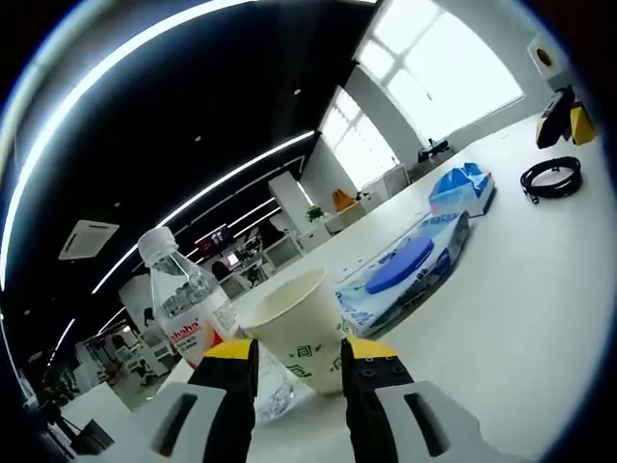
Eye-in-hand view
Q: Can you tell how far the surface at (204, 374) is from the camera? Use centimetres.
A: 6.3 centimetres.
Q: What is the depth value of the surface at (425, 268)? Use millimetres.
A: 178 millimetres.
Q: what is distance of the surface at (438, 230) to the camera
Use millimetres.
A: 235 millimetres.
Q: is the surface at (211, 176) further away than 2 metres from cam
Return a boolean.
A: True
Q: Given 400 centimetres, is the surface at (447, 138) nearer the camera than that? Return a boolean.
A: True
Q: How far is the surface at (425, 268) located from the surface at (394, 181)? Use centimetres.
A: 248.3 centimetres.
